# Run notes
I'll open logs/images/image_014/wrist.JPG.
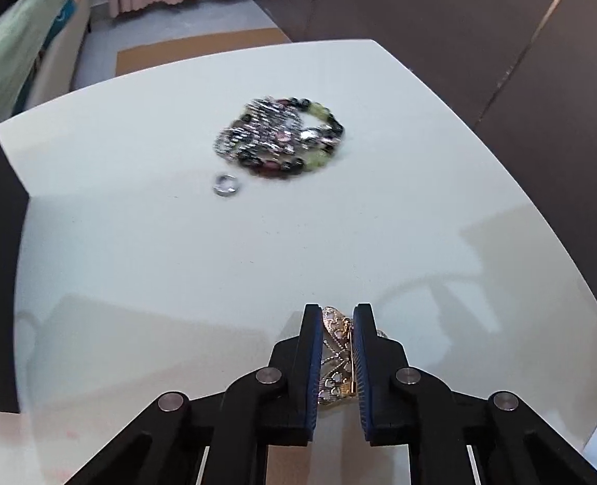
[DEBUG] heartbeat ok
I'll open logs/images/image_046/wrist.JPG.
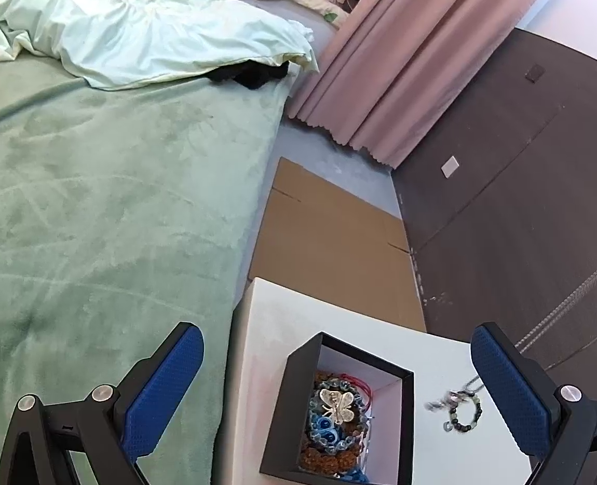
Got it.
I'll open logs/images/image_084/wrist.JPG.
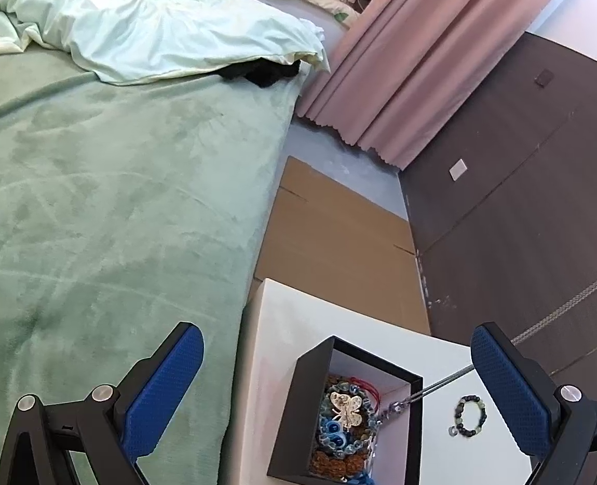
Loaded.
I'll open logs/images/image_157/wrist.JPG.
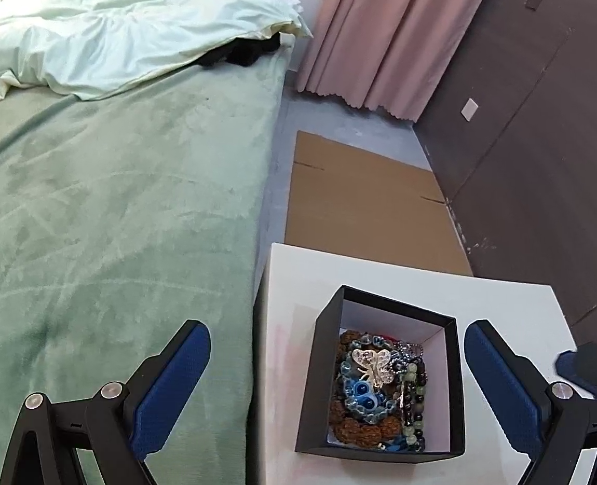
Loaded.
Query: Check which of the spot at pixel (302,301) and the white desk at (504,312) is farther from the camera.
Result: white desk at (504,312)
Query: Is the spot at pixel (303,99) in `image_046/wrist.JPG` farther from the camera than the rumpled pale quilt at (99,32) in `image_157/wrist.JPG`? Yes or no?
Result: yes
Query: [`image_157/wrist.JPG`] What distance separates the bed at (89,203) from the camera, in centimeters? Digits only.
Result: 27.4
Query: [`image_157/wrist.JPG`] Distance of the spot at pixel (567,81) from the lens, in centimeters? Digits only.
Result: 65.2
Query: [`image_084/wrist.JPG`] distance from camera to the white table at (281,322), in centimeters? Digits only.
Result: 30.2
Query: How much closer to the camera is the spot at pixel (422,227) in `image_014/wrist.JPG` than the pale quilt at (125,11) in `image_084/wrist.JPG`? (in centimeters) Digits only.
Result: 24.6
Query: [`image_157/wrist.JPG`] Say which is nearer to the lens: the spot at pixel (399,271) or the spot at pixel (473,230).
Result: spot at pixel (399,271)
